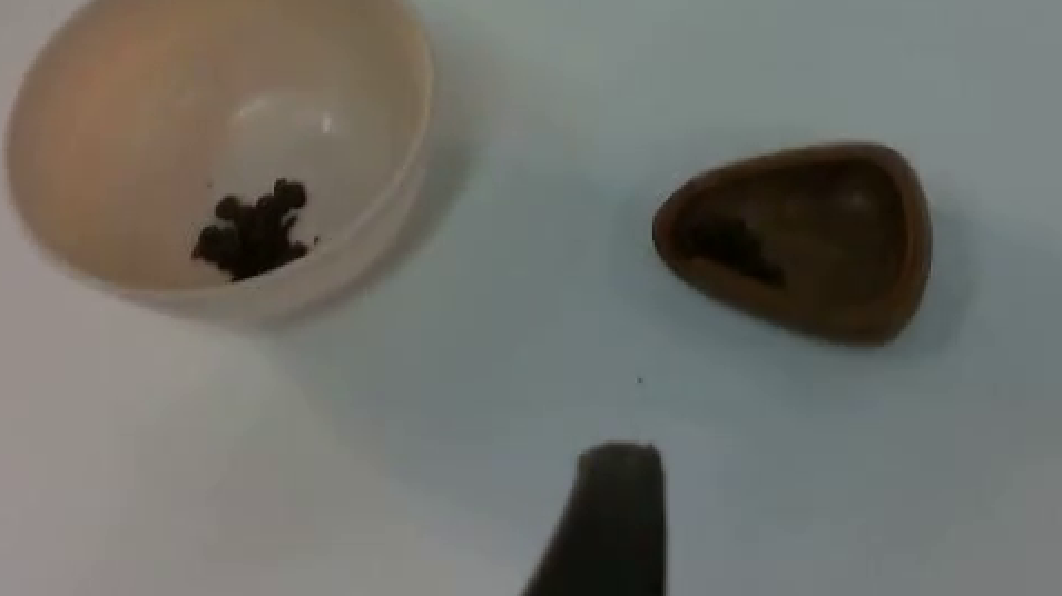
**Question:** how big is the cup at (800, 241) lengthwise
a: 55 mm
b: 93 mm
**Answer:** b

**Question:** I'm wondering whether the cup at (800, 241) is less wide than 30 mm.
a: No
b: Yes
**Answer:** a

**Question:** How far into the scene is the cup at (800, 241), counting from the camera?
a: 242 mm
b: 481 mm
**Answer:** b

